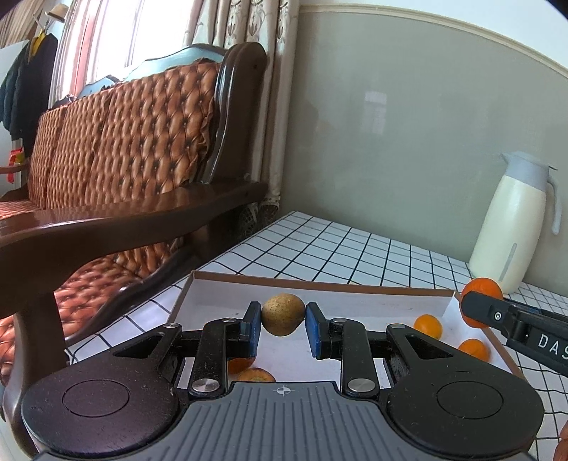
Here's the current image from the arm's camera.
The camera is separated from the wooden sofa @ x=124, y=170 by 56.8 cm.
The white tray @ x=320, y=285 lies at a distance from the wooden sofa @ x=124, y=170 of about 57.8 cm.
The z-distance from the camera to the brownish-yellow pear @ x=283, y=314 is 13.3 cm.
